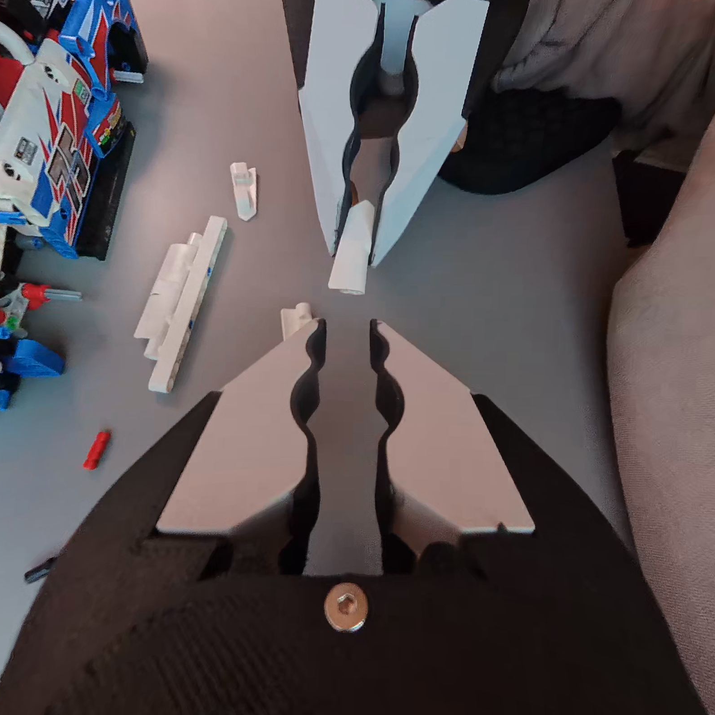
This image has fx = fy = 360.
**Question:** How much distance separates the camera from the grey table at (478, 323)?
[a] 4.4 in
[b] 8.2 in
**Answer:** b

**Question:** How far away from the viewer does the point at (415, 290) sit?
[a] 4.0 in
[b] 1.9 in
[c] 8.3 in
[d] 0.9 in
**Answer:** c

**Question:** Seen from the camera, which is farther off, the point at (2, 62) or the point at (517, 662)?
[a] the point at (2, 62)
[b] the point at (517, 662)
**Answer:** a

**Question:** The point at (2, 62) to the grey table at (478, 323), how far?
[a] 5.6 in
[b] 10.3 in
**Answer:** b

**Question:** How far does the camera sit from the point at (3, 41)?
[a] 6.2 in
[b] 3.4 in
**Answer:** a

